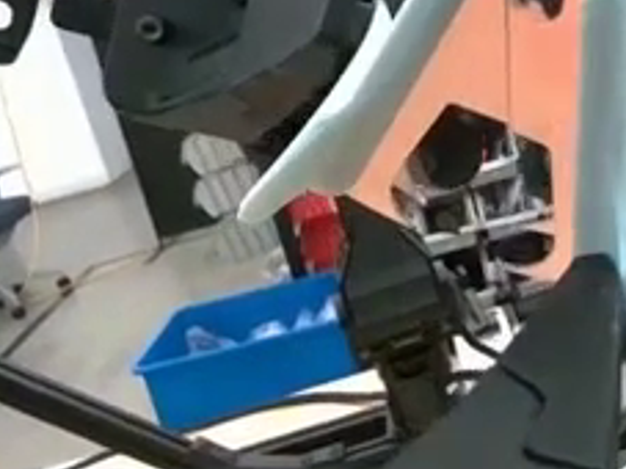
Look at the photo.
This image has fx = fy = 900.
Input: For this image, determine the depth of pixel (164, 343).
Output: about 2.670m
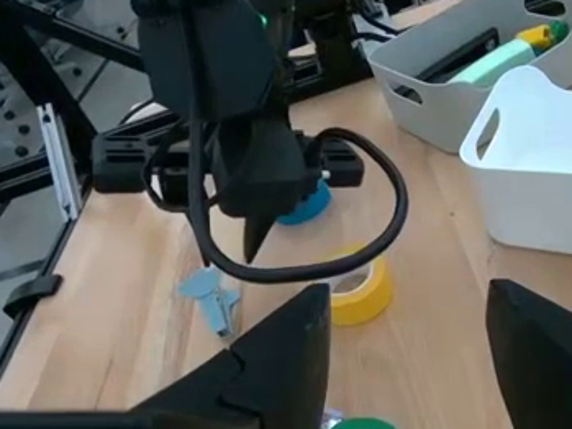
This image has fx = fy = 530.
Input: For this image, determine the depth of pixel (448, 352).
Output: about 0.339m
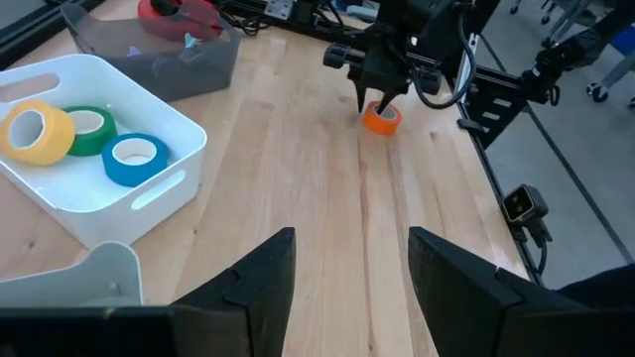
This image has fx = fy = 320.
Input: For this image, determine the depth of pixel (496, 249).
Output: about 0.436m
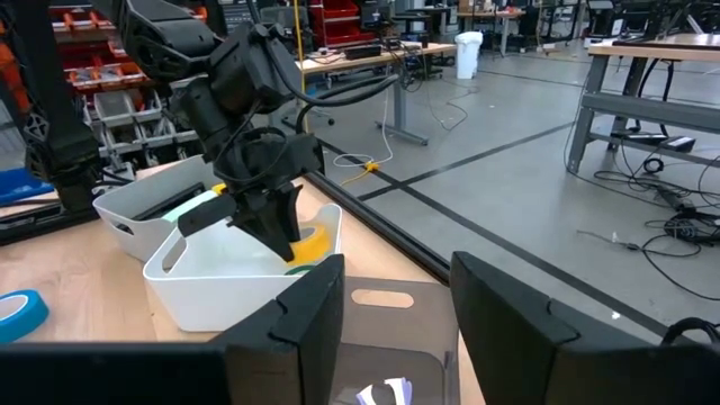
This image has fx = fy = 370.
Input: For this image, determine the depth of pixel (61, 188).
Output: about 0.582m
